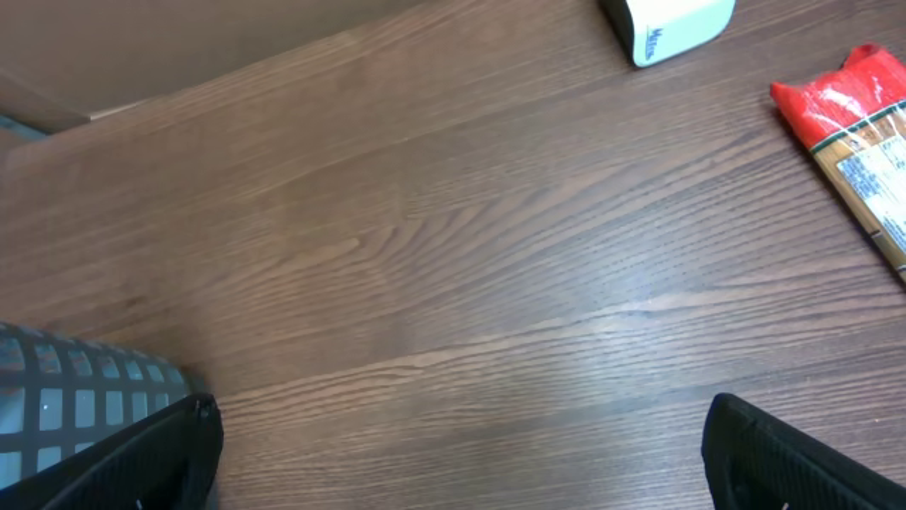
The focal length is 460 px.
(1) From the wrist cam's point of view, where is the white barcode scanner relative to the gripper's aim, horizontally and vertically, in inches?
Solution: 6.9 right, then 3.0 up
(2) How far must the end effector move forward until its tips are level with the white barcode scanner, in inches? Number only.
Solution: 14.4
